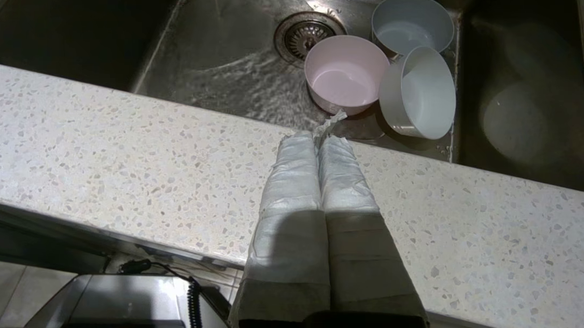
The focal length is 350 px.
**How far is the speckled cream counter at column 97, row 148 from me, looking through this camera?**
23.0 centimetres, roughly.

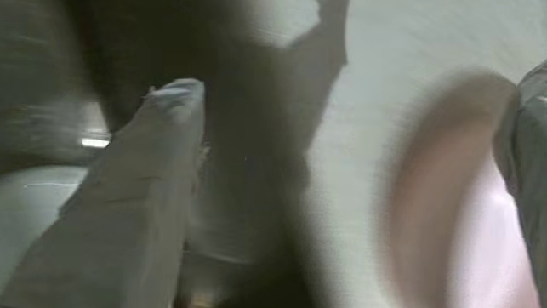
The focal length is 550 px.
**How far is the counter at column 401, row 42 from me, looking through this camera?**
22.3 centimetres, roughly.

